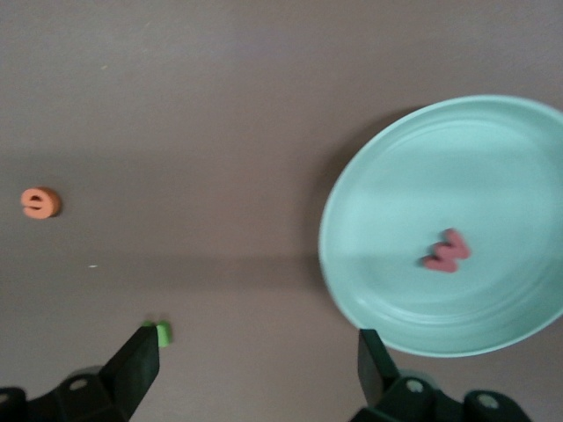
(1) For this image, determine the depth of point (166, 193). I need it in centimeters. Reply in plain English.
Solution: The camera sees point (166, 193) at a depth of 26.8cm.
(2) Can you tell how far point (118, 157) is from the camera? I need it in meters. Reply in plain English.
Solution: In this image, the depth of point (118, 157) is roughly 0.261m.
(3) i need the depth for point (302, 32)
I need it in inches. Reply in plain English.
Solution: The distance from the camera to point (302, 32) is 8.9in.
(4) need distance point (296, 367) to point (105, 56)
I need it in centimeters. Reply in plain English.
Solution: Taking depth into account, point (296, 367) and point (105, 56) are 29.9cm apart.
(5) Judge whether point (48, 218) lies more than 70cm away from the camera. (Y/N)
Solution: N
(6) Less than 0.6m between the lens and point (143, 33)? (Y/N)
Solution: Y
